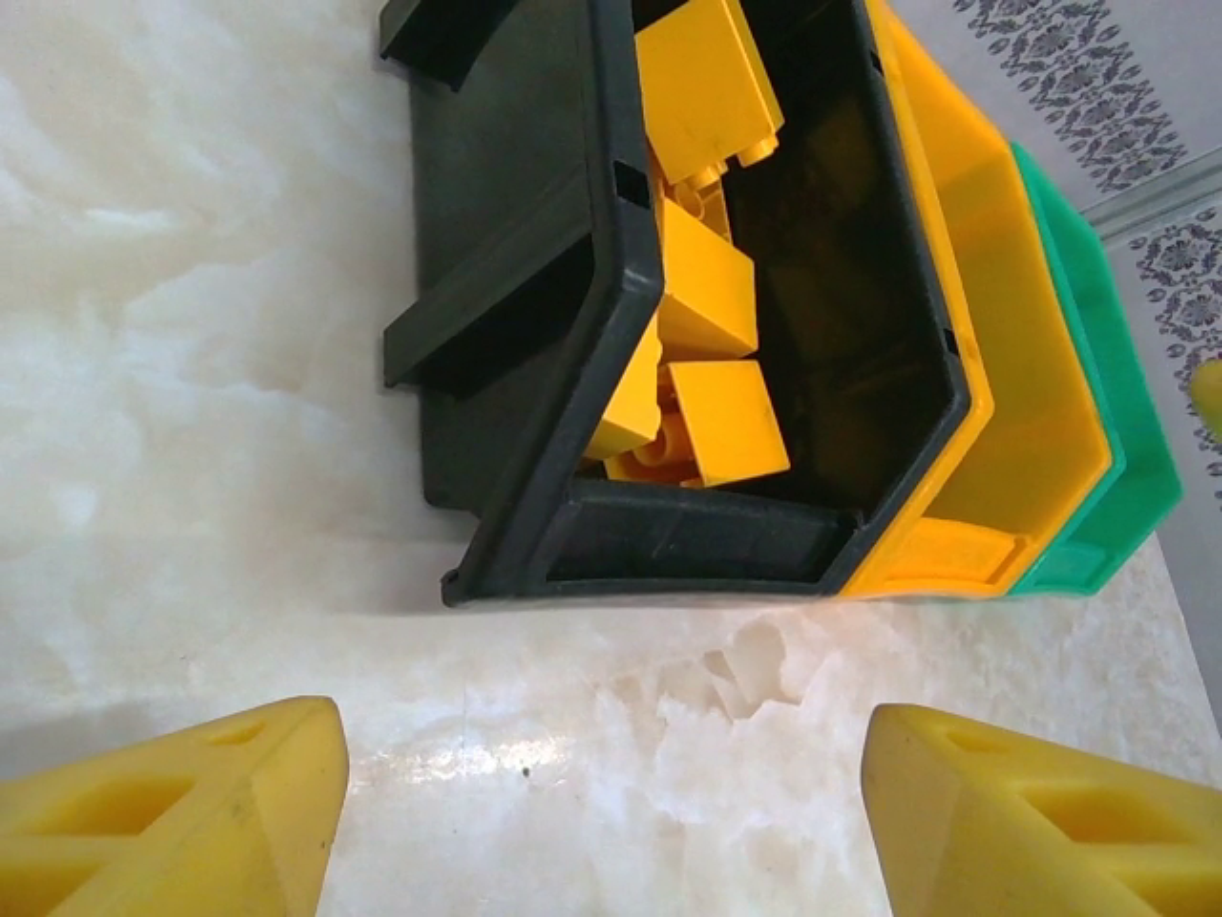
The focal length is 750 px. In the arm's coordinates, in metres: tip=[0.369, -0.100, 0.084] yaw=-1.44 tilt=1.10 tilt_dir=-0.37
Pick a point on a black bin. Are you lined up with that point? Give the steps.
Black bin: at (516, 249)
Where the gripper would land if lowered vertically: (352, 762)
Error right in the picture ~ -0.010 m, after correcting for the viewing angle (in raw pixels, the point is right of the landing spot)
Error up in the picture ~ 0.079 m
Picture right, in the arm's axes = (cos(yaw), sin(yaw)) = (cos(-1.44), sin(-1.44)) = (0.130, -0.991)
Picture up, in the arm's axes = (-sin(yaw), cos(yaw)) = (0.991, 0.130)
Move = error right * picture right + error up * picture up = -0.010 * (0.130, -0.991) + 0.079 * (0.991, 0.130) = (0.077, 0.020) m
Goal = tip + move = (0.369, -0.100) + (0.077, 0.020) = (0.446, -0.080) m
Length of the move = sqrt(0.077**2 + 0.020**2) = 0.080 m
Lined up (within 0.02 m)? 0.080 >= 0.02, so no
